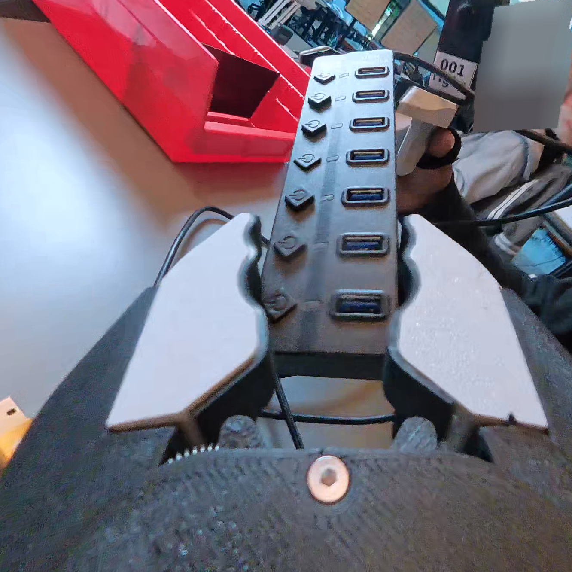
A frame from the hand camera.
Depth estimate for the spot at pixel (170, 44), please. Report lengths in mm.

roughly 264 millimetres

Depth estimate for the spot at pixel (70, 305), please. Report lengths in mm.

roughly 198 millimetres

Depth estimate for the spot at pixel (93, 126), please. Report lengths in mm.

roughly 292 millimetres

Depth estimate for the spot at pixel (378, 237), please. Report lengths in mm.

roughly 115 millimetres

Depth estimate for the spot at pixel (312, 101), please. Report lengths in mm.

roughly 160 millimetres

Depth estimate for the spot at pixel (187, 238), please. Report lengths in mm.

roughly 274 millimetres

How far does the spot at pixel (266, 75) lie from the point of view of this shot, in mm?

roughly 413 millimetres

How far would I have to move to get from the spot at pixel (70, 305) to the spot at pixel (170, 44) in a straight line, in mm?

roughly 211 millimetres

